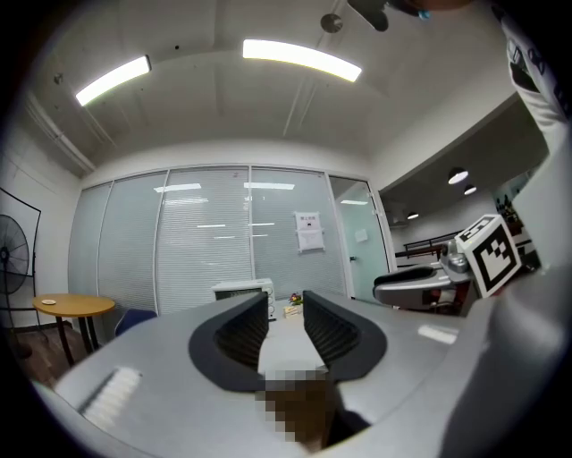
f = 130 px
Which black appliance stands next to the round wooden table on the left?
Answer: Fan
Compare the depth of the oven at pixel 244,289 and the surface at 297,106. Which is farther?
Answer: The surface at 297,106
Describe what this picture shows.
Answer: A wide fisheye view shows a black gripper over a pale tabletop in a room with glass partitions, a round wooden table on the left and a black-and-white marker cube on the right.
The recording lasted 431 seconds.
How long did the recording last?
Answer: The recording lasted 431 seconds.
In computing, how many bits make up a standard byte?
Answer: Eight bits
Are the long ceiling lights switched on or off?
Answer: The long ceiling lights are switched on.
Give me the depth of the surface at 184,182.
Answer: 1.35 meters
